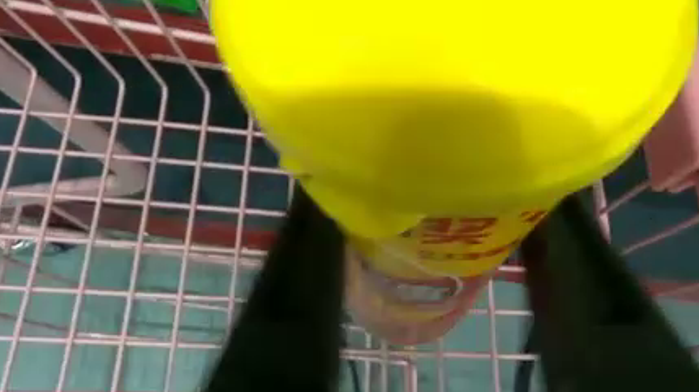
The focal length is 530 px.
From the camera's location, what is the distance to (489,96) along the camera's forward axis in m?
0.056

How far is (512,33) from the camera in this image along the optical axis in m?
0.056

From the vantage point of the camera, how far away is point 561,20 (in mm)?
56

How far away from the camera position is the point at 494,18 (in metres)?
0.056

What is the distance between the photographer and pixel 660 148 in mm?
179

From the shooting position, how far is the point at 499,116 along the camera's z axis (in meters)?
0.056
